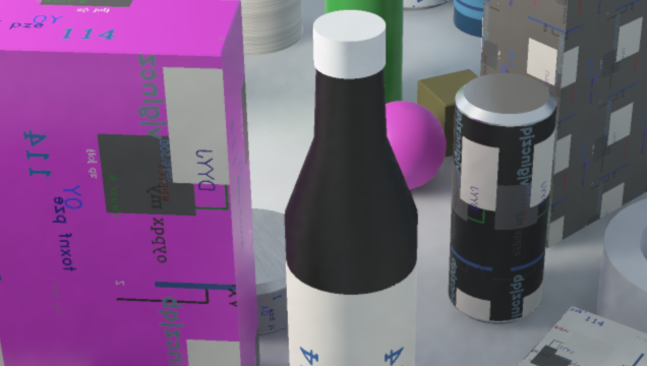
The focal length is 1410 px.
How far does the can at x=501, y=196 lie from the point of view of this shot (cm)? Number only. 73.8
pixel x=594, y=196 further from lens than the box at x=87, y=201 Yes.
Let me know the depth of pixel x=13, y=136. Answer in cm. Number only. 63.3
